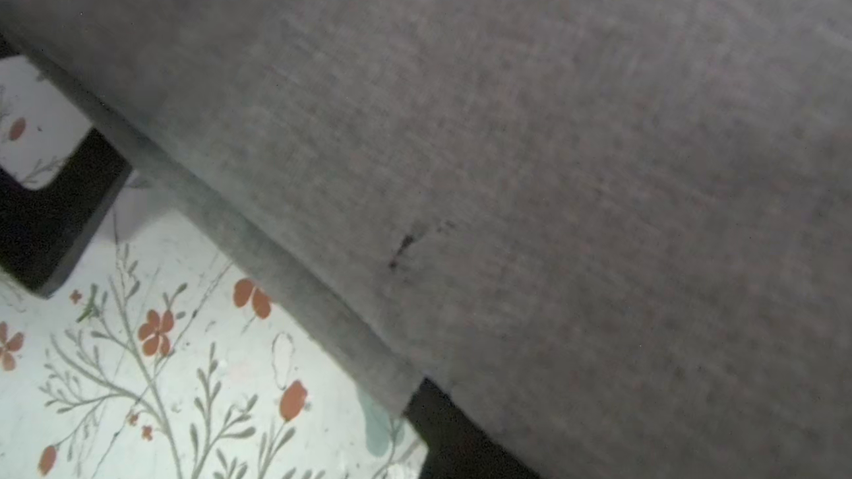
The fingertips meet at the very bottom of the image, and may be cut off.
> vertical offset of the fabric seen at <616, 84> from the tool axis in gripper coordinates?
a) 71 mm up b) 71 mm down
a
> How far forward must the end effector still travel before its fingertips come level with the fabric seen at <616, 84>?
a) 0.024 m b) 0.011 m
b
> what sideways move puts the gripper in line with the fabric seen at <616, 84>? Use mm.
20 mm right.
